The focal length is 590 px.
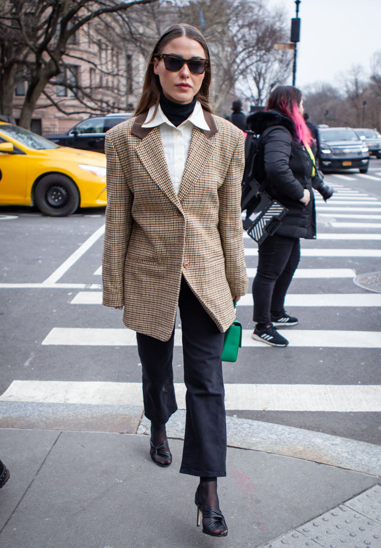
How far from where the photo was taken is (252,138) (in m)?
5.28

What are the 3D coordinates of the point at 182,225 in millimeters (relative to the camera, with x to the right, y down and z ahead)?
(-34, -204, 2475)

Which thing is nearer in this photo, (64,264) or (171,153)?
(171,153)

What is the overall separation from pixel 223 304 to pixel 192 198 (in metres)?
0.50

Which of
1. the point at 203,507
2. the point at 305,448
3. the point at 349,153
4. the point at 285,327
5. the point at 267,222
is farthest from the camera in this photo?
the point at 349,153

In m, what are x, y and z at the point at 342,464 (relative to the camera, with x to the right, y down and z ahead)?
(0.79, 0.99, 3.06)

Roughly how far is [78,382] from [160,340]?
5.56 ft

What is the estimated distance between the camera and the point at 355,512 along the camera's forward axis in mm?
2609

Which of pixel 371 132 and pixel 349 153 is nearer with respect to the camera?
pixel 349 153

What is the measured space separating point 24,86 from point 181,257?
162ft

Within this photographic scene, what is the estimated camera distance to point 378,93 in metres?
71.1

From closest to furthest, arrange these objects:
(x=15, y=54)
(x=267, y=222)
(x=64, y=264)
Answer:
(x=267, y=222) → (x=64, y=264) → (x=15, y=54)

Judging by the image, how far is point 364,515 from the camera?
8.48ft

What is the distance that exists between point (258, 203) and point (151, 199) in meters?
2.29

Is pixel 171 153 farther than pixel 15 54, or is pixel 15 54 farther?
pixel 15 54

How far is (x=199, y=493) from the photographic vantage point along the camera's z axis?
2553mm

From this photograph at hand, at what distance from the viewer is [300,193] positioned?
4.46 meters

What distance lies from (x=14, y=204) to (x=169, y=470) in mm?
8642

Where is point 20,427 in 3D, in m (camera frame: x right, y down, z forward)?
(-1.00, 0.91, 3.47)

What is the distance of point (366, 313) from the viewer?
5723 millimetres

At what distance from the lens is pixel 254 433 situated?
3.39 meters

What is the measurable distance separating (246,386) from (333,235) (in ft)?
20.0

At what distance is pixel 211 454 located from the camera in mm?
2557
